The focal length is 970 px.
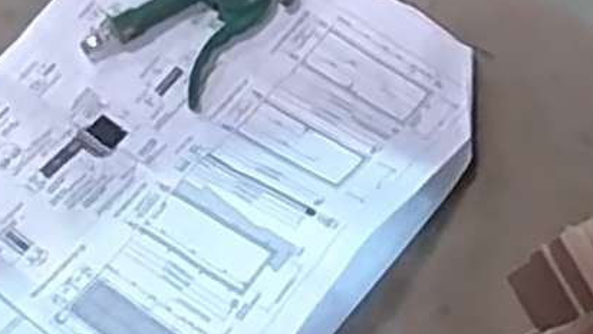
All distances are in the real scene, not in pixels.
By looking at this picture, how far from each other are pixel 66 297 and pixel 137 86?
0.166 meters

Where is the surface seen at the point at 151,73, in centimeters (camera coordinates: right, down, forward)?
(-10.3, -6.6, 68.6)

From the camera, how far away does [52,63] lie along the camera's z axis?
68.3cm

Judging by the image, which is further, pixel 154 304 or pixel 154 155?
pixel 154 155

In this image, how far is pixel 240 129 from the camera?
26.33 inches

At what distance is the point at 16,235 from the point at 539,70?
38.3 centimetres

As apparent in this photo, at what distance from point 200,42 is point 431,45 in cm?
16.4

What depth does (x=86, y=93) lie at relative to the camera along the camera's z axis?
676 mm

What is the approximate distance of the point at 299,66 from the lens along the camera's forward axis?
2.273 feet

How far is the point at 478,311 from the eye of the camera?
0.656 metres

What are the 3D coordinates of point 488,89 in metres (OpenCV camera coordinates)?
(0.135, -0.054, 0.698)

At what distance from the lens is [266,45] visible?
699mm

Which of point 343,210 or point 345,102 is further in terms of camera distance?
point 345,102

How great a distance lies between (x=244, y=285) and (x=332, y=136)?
0.131 metres

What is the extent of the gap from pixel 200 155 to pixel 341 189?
10.0cm

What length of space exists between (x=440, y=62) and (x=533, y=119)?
7.7 cm

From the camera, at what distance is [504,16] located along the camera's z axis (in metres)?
0.718

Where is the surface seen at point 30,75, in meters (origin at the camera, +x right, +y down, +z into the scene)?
(-0.188, -0.065, 0.677)

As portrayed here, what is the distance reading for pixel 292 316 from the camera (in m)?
0.571

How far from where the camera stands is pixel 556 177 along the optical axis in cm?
68.6
